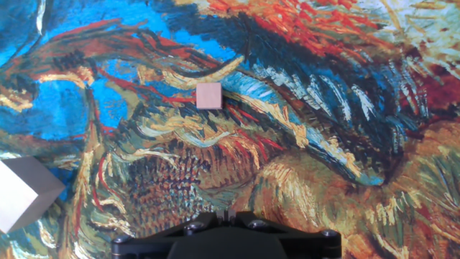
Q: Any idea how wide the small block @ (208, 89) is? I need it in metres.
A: 0.030 m
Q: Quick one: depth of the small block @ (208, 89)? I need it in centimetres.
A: 38.3 cm
